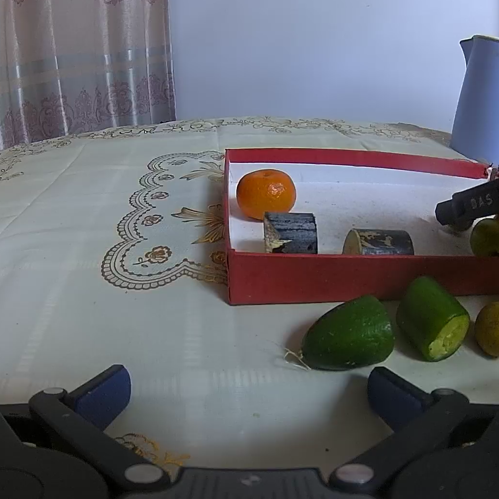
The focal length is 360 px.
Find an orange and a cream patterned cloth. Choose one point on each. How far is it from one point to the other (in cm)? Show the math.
Orange: at (263, 191), depth ~ 25.2 cm
Cream patterned cloth: at (57, 261), depth ~ 22.9 cm
Gap across the image ~ 15.5 cm
Depth gap = 25.2 - 22.9 = 2.3 cm
Total distance = sqrt(gap across the image**2 + depth gap**2) = sqrt(15.5**2 + 2.3**2) = 15.7 cm
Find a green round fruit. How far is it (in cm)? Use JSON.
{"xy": [489, 239], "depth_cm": 22.0}
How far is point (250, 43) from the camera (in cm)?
100.2
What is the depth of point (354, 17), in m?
0.86
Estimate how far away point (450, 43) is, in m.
0.80
